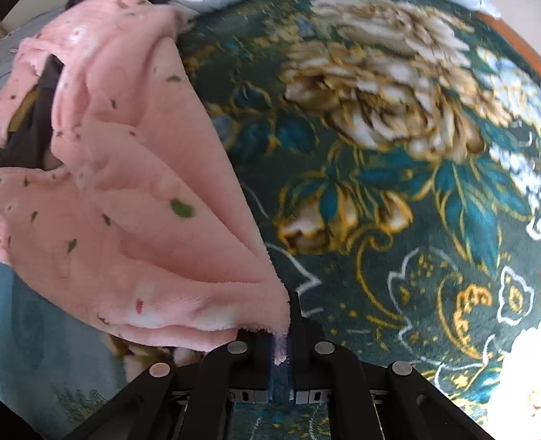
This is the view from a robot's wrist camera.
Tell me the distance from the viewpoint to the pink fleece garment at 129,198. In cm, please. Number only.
14
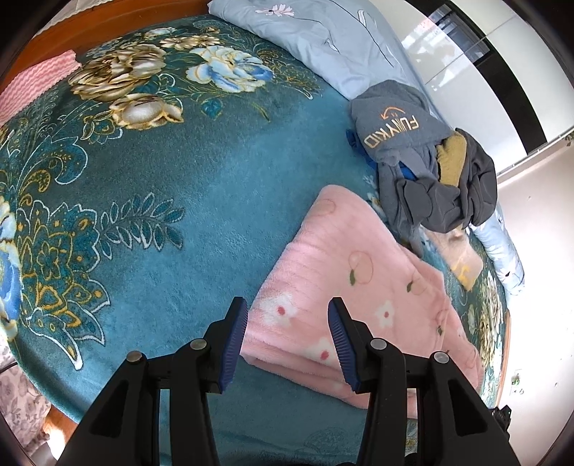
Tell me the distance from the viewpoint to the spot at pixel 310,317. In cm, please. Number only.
19
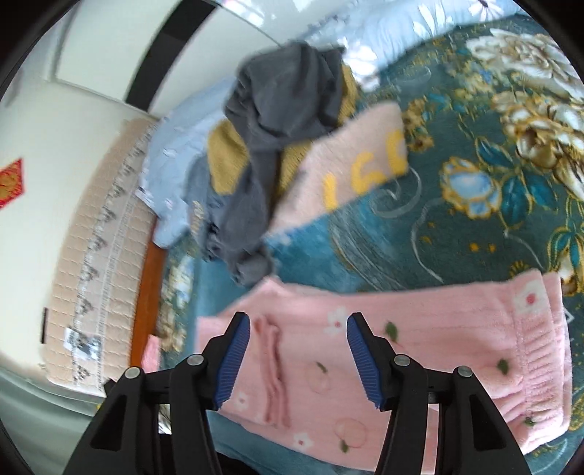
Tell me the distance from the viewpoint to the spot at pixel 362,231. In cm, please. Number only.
29
